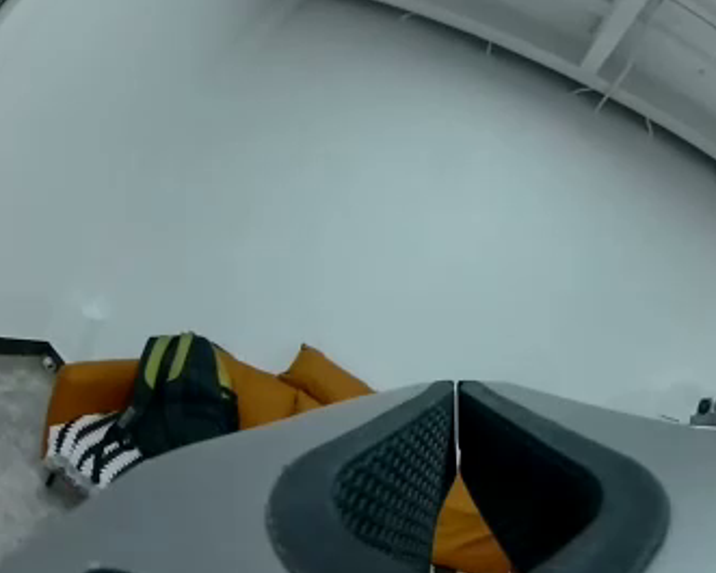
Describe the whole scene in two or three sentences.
A large, plain pale wall fills most of the view, with part of a white ceiling at the top right. Below it is an orange sofa with cushions, a dark backpack and a black-and-white striped textile. A grey surface and the dark tips of a gripper take up the foreground.
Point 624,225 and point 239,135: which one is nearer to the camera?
point 624,225
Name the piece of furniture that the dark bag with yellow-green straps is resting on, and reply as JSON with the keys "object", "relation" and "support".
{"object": "dark bag with yellow-green straps", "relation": "on", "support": "orange sofa"}
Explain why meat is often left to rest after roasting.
Resting lets the juices settle back through the meat, so less liquid runs out when it is sliced.
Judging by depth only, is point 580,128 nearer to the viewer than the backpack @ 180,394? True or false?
false
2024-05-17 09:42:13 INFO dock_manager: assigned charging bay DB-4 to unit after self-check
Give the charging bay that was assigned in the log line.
DB-4
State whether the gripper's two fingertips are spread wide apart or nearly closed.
Nearly closed, tips almost touching
